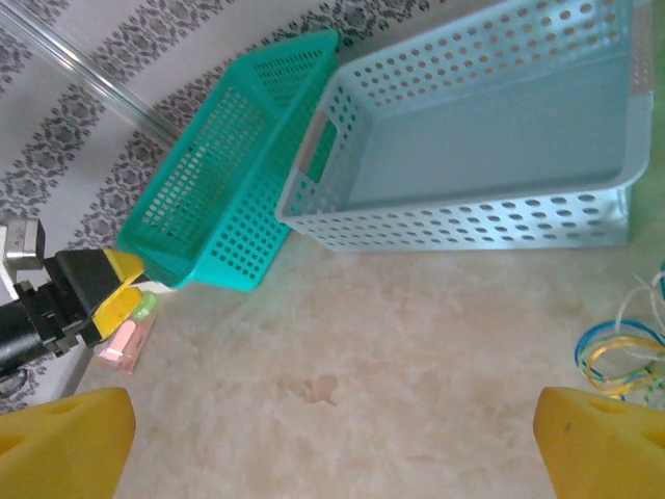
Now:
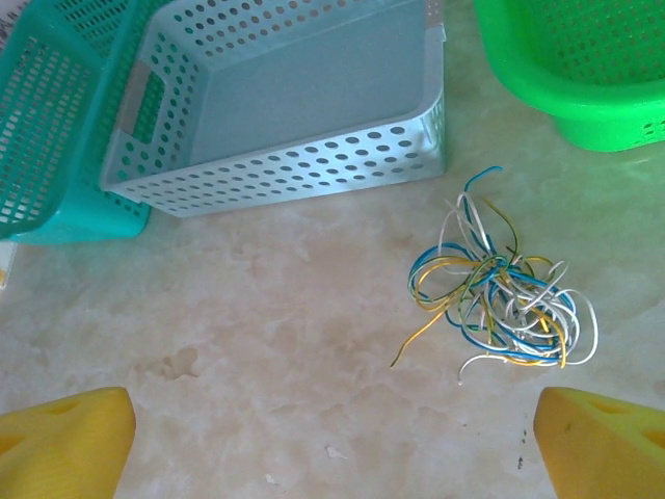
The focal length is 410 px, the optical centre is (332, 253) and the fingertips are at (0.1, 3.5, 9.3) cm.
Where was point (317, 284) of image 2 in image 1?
[468, 338]
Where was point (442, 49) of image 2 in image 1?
[649, 119]
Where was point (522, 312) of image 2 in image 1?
out of view
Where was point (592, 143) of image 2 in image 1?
out of view
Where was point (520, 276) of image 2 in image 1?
out of view
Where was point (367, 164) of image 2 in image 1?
[541, 226]
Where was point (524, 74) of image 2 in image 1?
out of view
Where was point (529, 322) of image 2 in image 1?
out of view
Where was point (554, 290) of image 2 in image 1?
out of view
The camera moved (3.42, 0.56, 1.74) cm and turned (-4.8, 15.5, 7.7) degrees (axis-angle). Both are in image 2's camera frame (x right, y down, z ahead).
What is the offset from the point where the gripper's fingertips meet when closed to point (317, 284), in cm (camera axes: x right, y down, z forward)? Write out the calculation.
Match in image 1: (468, 338)
Lens distortion: small
With the camera's turn undone = (468, 338) rotated by (4.8, -15.5, -7.7) degrees = (359, 289)
Parallax in x = 359 - 317 = 42 px
Pixels from centre = 359 - 332 = 27 px
Depth = (focal length × move right - pixels from centre × move ahead) / parallax = (410 × 3.42 - 27 × 1.74) / 42 = (1402.2 - 46.98) / 42 = 1355.22 / 42 = 32.3 cm
Right of the camera = (x - centre x) × depth / focal length = (317 - 332) × 32.3 / 410 = -1.2 cm
Down from the camera = (y - centre y) × depth / focal length = (284 - 253) × 32.3 / 410 = 2.4 cm
From the fingertips = (right, down, depth) - fingertips = (-1.2, 2.4, 32.3) - (0.1, 3.5, 9.3) = (-1.3, -1.1, 23.0) cm
Between the fingers? no
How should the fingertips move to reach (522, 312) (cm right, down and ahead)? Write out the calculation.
Match in image 1: out of view, so can't triangulate
Estimated depth ≈ 23.1 cm
Right of the camera = (x - centre x) × depth / focal length = (522 - 332) × 23.1 / 410 = 10.7 cm
Down from the camera = (y - centre y) × depth / focal length = (312 - 253) × 23.1 / 410 = 3.3 cm
From the fingertips = (right, down, depth) - fingertips = (10.7, 3.3, 23.1) - (0.1, 3.5, 9.3) = (10.6, -0.2, 13.8) cm
Between the fingers? no
